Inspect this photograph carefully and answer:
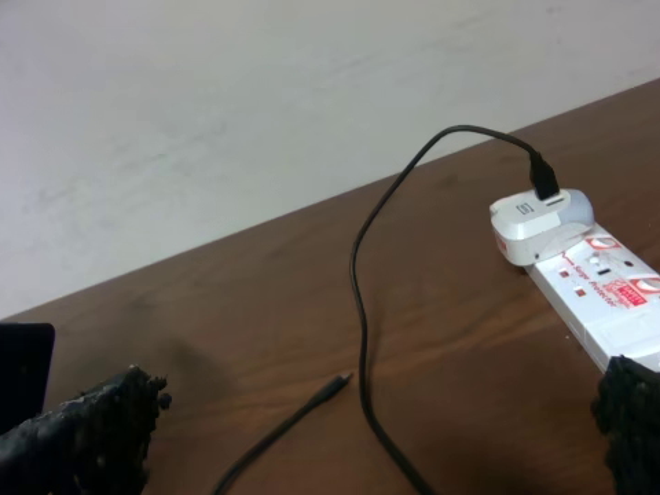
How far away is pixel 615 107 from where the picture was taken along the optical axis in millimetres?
512

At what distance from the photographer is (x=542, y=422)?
0.24 m

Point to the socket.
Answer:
[613,286]

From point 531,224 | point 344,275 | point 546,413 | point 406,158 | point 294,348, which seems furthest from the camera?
point 406,158

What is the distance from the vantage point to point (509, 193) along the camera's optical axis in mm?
451

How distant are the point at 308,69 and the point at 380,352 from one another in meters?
0.37

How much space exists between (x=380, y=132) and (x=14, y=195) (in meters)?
0.50

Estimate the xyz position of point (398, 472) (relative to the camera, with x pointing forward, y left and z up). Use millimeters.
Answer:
(257, -40, -131)

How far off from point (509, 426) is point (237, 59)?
494mm

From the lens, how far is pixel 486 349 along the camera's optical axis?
301 mm

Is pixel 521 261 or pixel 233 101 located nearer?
pixel 521 261

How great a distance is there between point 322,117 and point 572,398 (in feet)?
1.47

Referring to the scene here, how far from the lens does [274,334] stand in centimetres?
42.3

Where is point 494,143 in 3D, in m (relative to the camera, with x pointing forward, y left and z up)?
(0.566, -0.215, 0.136)

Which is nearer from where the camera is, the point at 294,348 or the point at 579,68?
the point at 294,348

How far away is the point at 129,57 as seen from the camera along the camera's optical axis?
1.784 ft

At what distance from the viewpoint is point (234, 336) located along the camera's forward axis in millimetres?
448

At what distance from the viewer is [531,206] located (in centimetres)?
33.4

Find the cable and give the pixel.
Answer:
[355, 275]
